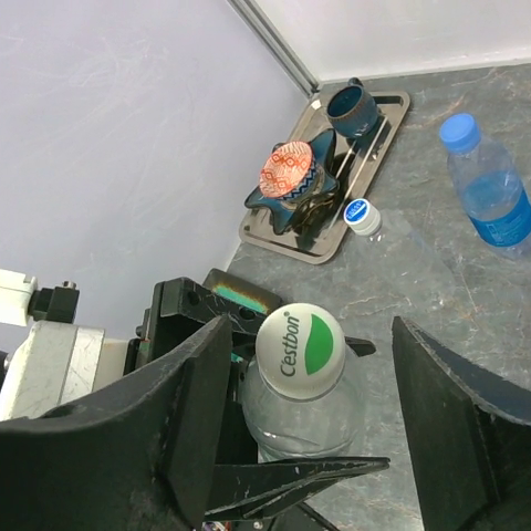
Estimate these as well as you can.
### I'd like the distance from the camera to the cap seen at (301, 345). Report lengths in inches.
6.2in.

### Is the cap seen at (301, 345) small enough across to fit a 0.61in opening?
No.

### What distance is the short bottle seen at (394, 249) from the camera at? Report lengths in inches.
17.4in.

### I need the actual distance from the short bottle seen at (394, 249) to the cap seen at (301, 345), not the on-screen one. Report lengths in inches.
11.9in.

